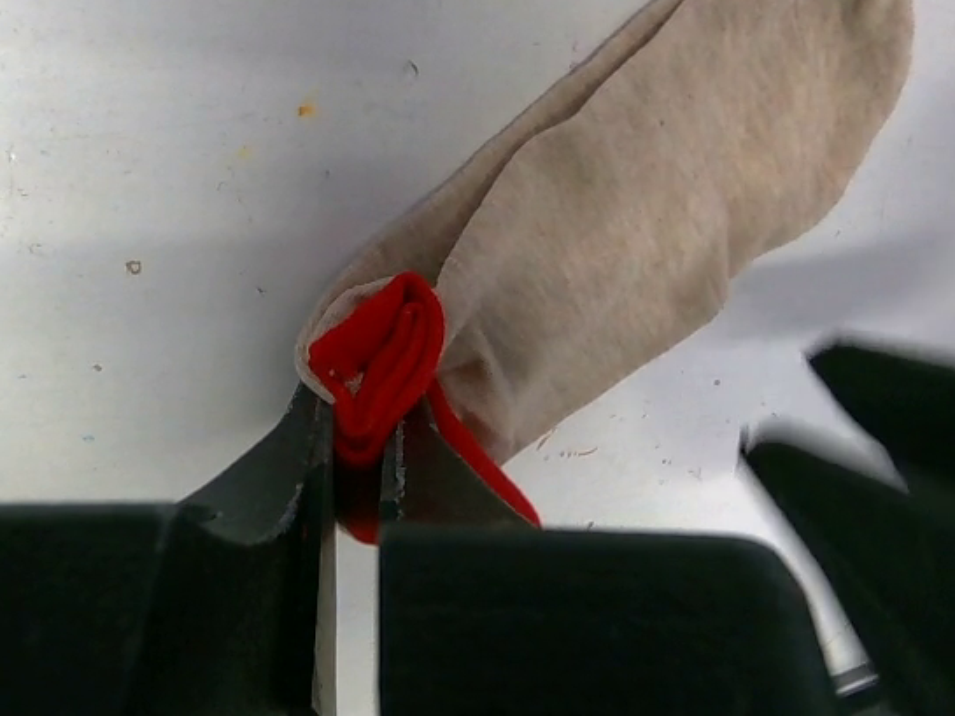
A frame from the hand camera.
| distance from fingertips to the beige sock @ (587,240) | 2.5 inches |
